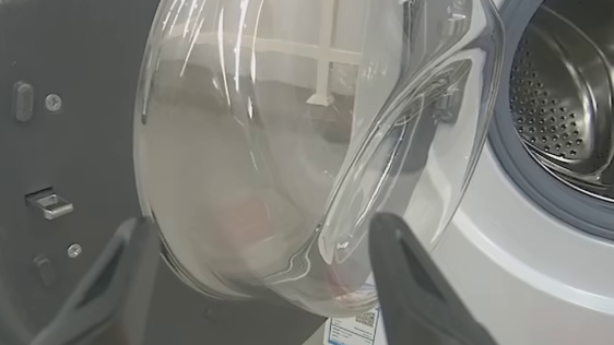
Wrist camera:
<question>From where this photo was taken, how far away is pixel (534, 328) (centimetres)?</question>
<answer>66.5 cm</answer>
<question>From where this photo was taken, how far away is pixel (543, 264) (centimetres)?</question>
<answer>63.4 cm</answer>
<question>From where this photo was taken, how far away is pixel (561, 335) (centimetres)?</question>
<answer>64.9 cm</answer>
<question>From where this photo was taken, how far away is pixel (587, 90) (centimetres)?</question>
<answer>83.4 cm</answer>
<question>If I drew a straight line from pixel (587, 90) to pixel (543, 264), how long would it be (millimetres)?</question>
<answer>340 mm</answer>
